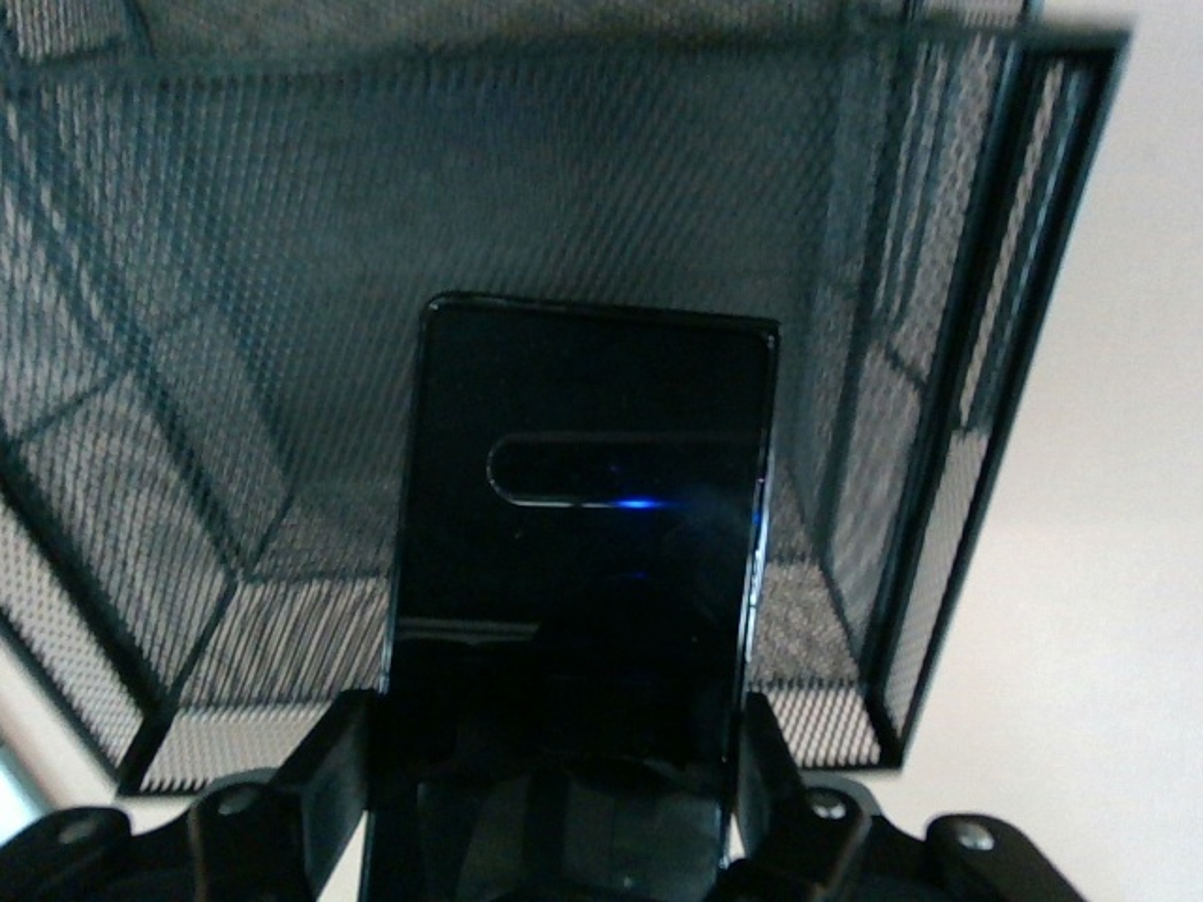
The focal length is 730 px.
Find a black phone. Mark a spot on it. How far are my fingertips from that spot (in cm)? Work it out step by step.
Where the fingertips would meet: at (558, 718), depth ≈ 16.4 cm
Black phone: at (583, 544), depth ≈ 14.2 cm
Ahead = object depth - fingertip depth = 14.2 - 16.4 = -2.2 cm
Right of the fingertips ≈ 0.6 cm
Down from the fingertips ≈ -4.2 cm
Total distance = sqrt(ahead^2 + right^2 + down^2) = sqrt((-2.2)^2 + 0.6^2 + (-4.2)^2) = 4.8 cm
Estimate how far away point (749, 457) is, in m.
0.141
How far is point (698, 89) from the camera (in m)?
0.257
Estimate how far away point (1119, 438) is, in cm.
34.8
